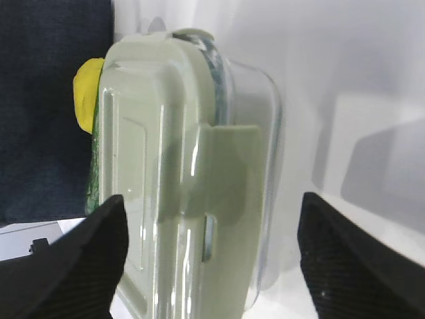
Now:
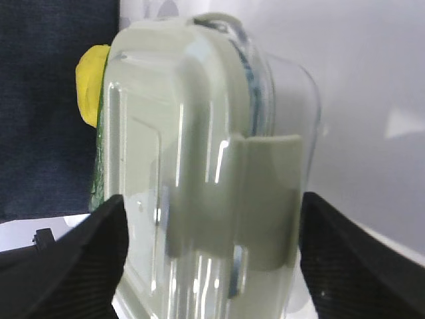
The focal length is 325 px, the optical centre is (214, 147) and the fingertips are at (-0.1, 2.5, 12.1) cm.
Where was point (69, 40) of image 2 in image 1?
[68, 54]
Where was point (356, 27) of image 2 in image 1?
[308, 37]
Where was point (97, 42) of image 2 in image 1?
[93, 55]
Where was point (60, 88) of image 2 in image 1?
[58, 97]
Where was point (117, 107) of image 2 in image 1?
[111, 109]
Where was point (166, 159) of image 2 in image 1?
[151, 150]
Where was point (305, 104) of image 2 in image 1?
[268, 103]
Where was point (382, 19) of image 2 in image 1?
[327, 30]
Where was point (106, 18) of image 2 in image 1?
[102, 35]
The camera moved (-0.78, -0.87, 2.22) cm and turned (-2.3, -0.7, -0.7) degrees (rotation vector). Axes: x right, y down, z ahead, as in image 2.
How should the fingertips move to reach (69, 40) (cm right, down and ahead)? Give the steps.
Same point in image 1: (68, 54)
Lens distortion: small
With the camera's turn undone = (68, 54) rotated by (2.3, 0.7, 0.7) degrees = (72, 38)
Disparity in x = 72 − 69 = 3 px, too small to triangulate
Estimated depth ≈ 27.0 cm
Right of the camera ≈ -11.9 cm
Down from the camera ≈ -8.7 cm
Offset = (right, down, depth) − fingertips = (-11.9, -8.7, 27.0) − (-0.1, 2.5, 12.1) = (-11.8, -11.2, 14.9) cm
Between the fingers? no
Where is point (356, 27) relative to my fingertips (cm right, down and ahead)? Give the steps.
Same point in image 1: (308, 37)
Lens distortion: small
With the camera's turn undone = (308, 37) rotated by (2.3, 0.7, 0.7) degrees = (315, 23)
Disparity in x = 315 − 356 = -41 px
Pixels from centre = 315 − 214 = 101 px
Depth = (focal length × move right − pixels from centre × move ahead) ÷ disparity = (325 × (-0.78) − 101 × 2.22) ÷ (-41) = (-253.5 − 224.22) ÷ (-41) = -477.72 ÷ (-41) = 11.7 cm
Right of the camera = (x − centre x) × depth ÷ focal length = (356 − 214) × 11.7 ÷ 325 = 5.1 cm
Down from the camera = (y − centre y) × depth ÷ focal length = (27 − 147) × 11.7 ÷ 325 = -4.3 cm
Offset = (right, down, depth) − fingertips = (5.1, -4.3, 11.7) − (-0.1, 2.5, 12.1) = (5.2, -6.8, -0.4) cm
Between the fingers? no
